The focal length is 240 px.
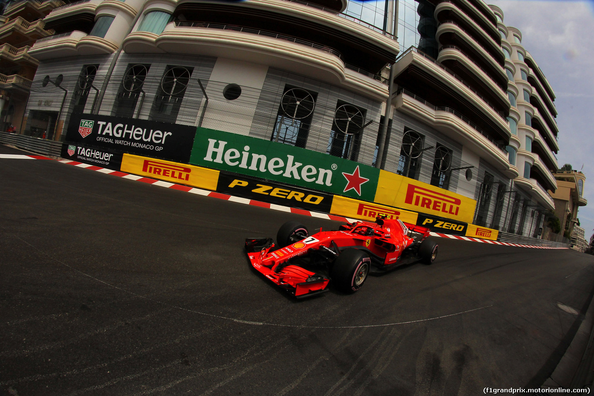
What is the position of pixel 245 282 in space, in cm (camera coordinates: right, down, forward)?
(-60, 98, 273)

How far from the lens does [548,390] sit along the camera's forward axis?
2123mm

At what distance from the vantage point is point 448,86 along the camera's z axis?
15664 mm

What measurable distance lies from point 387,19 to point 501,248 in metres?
15.6

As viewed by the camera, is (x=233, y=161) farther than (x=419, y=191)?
No

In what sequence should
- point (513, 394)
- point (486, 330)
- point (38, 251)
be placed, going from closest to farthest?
point (513, 394) → point (38, 251) → point (486, 330)

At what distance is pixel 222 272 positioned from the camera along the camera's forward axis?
9.34ft

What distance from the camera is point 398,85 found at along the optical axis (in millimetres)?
16172

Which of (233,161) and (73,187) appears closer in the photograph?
(73,187)

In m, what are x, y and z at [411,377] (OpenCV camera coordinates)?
(0.92, 1.44, 1.90)

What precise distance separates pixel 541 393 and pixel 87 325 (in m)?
3.72

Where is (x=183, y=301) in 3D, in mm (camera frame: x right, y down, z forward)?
(-1018, 932, 2115)

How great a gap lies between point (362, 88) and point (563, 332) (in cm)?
1254

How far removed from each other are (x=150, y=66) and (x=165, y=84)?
74.8 inches

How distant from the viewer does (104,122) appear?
11.2m

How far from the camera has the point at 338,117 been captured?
529 inches

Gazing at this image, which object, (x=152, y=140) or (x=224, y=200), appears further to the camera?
(x=152, y=140)

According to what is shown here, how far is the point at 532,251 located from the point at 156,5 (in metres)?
27.8

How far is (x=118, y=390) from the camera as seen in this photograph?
124 centimetres

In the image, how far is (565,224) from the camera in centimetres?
4641

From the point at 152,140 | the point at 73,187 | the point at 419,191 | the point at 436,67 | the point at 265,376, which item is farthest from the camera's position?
the point at 436,67

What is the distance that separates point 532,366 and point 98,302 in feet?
13.5

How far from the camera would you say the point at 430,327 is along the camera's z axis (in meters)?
2.69
